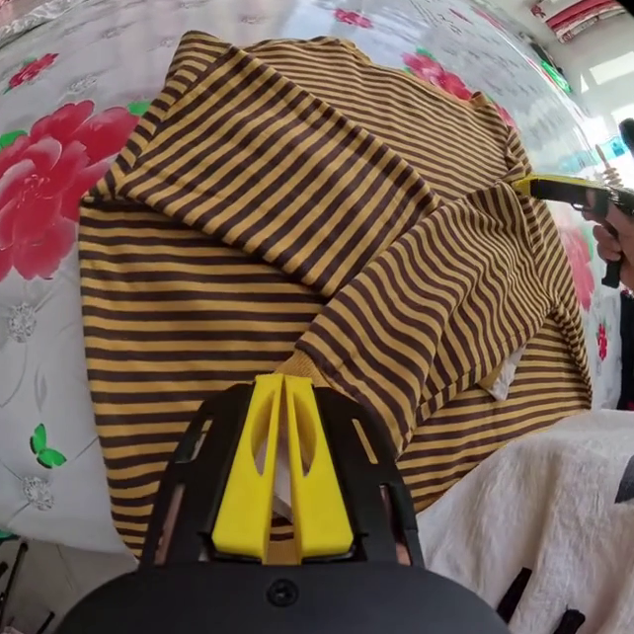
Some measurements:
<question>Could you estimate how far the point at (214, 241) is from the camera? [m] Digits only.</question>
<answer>0.187</answer>
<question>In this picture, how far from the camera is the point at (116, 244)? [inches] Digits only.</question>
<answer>6.4</answer>
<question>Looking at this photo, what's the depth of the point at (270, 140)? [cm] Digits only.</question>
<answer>20.2</answer>
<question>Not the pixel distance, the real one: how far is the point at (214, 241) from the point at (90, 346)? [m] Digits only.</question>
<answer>0.110</answer>
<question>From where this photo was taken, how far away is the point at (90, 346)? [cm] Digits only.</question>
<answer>13.8</answer>
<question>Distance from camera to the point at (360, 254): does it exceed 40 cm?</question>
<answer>no</answer>
